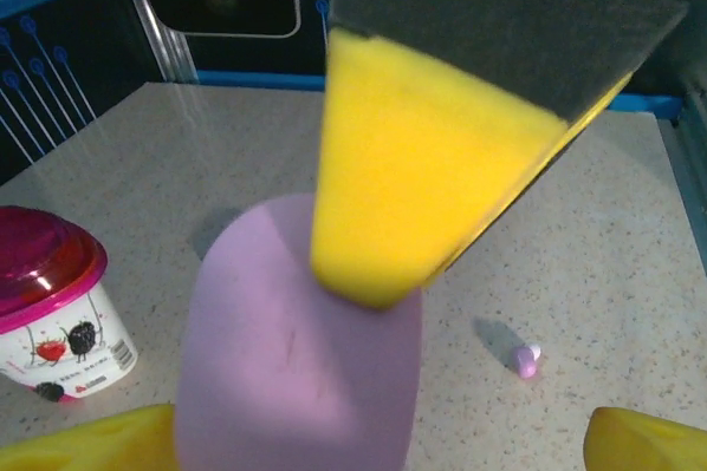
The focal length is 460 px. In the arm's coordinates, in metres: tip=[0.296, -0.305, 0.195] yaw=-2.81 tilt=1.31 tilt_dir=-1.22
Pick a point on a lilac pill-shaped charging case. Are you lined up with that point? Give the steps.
Lilac pill-shaped charging case: at (294, 396)
Where the gripper would land if lowered vertically: (384, 433)
Error right in the picture ≈ -0.013 m
Error up in the picture ≈ -0.006 m, ignoring height (the point only appears above the landing spot because of the viewpoint)
Picture right, in the arm's axes = (cos(yaw), sin(yaw)) = (cos(-2.81), sin(-2.81)) = (-0.946, -0.326)
Picture up, in the arm's axes = (-sin(yaw), cos(yaw)) = (0.326, -0.946)
Move = error right * picture right + error up * picture up = -0.013 * (-0.946, -0.326) + (-0.006) * (0.326, -0.946) = (0.010, 0.010) m
Goal = tip + move = (0.296, -0.305) + (0.010, 0.010) = (0.306, -0.295) m
Distance to move = sqrt(0.010^2 + 0.010^2) = 0.014 m
Lined up (within 0.02 m)? 0.014 < 0.02, so yes
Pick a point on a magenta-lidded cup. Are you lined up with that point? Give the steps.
Magenta-lidded cup: at (53, 300)
Where the gripper would land if lowered vertically: (384, 433)
Error right in the picture ≈ -0.183 m
Error up in the picture ≈ 0.118 m
Picture right, in the arm's axes = (cos(yaw), sin(yaw)) = (cos(-2.81), sin(-2.81)) = (-0.946, -0.326)
Picture up, in the arm's axes = (-sin(yaw), cos(yaw)) = (0.326, -0.946)
Move = error right * picture right + error up * picture up = -0.183 * (-0.946, -0.326) + 0.118 * (0.326, -0.946) = (0.212, -0.052) m
Goal = tip + move = (0.296, -0.305) + (0.212, -0.052) = (0.508, -0.357) m
Distance to move = sqrt(0.212^2 + (-0.052)^2) = 0.218 m
Lined up (within 0.02 m)? 0.218 >= 0.02, so no
